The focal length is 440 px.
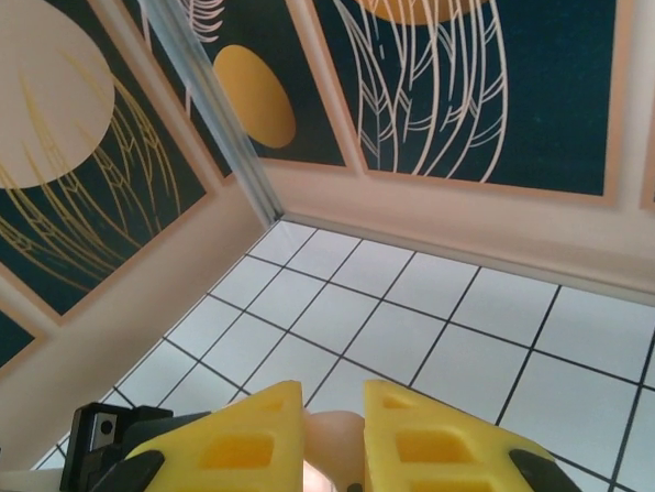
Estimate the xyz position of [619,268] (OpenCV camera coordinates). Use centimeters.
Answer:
(33.3, 2.5, 49.3)

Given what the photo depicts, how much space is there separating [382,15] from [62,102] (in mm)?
451

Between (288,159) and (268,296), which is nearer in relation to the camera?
(268,296)

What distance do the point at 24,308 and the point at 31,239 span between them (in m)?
0.100

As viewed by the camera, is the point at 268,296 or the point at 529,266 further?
the point at 268,296

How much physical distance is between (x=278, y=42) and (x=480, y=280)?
0.416 metres

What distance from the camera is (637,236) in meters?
0.456

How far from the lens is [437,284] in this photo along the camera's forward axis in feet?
1.929

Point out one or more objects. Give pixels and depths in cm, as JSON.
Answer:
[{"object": "pink earbud", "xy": [334, 445], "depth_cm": 9.3}]

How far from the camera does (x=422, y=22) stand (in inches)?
17.44

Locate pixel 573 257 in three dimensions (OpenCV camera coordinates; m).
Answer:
(0.297, 0.013, 0.523)

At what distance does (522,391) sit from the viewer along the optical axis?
445 millimetres

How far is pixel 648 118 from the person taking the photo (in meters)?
0.377

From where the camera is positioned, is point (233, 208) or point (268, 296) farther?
point (233, 208)

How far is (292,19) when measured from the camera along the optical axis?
541mm

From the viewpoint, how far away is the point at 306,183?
0.775 metres

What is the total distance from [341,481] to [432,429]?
0.030 m

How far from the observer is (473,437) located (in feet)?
0.222
